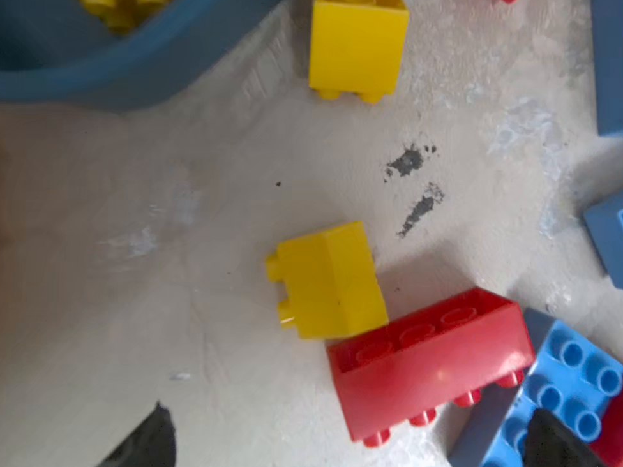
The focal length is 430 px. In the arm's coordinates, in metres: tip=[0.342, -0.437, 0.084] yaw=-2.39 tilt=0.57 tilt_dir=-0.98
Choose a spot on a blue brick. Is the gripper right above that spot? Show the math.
Blue brick: at (567, 382)
Spot straight below the gripper: (331, 365)
Gap right in the picture ≈ 0.085 m
Gap up in the picture ≈ -0.011 m
Picture right, in the arm's axes = (cos(yaw), sin(yaw)) = (cos(-2.39), sin(-2.39)) = (-0.731, -0.683)
Picture up, in the arm's axes = (-sin(yaw), cos(yaw)) = (0.683, -0.731)
Move = gap right * picture right + gap up * picture up = 0.085 * (-0.731, -0.683) + (-0.011) * (0.683, -0.731) = (-0.070, -0.050) m
Target = tip + move = (0.342, -0.437) + (-0.070, -0.050) = (0.272, -0.487) m
Length of the move = sqrt((-0.070)^2 + (-0.050)^2) = 0.086 m
Lined up (within 0.02 m)? 0.086 >= 0.02, so no
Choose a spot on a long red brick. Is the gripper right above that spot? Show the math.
Long red brick: at (423, 363)
Spot straight below the gripper: (331, 365)
Gap right in the picture ≈ 0.028 m
Gap up in the picture ≈ 0.001 m
Picture right, in the arm's axes = (cos(yaw), sin(yaw)) = (cos(-2.39), sin(-2.39)) = (-0.731, -0.683)
Picture up, in the arm's axes = (-sin(yaw), cos(yaw)) = (0.683, -0.731)
Move = gap right * picture right + gap up * picture up = 0.028 * (-0.731, -0.683) + 0.001 * (0.683, -0.731) = (-0.020, -0.020) m
Target = tip + move = (0.342, -0.437) + (-0.020, -0.020) = (0.322, -0.457) m
Length of the move = sqrt((-0.020)^2 + (-0.020)^2) = 0.028 m
Lined up (within 0.02 m)? 0.028 >= 0.02, so no
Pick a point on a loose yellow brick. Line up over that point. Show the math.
Loose yellow brick: at (358, 37)
Spot straight below the gripper: (331, 365)
Gap right in the picture ≈ 0.009 m
Gap up in the picture ≈ 0.100 m
Picture right, in the arm's axes = (cos(yaw), sin(yaw)) = (cos(-2.39), sin(-2.39)) = (-0.731, -0.683)
Picture up, in the arm's axes = (-sin(yaw), cos(yaw)) = (0.683, -0.731)
Move = gap right * picture right + gap up * picture up = 0.009 * (-0.731, -0.683) + 0.100 * (0.683, -0.731) = (0.062, -0.079) m
Target = tip + move = (0.342, -0.437) + (0.062, -0.079) = (0.404, -0.516) m
Length of the move = sqrt(0.062^2 + (-0.079)^2) = 0.100 m
Lined up to begin with (within 0.02 m)? 0.100 >= 0.02, so no
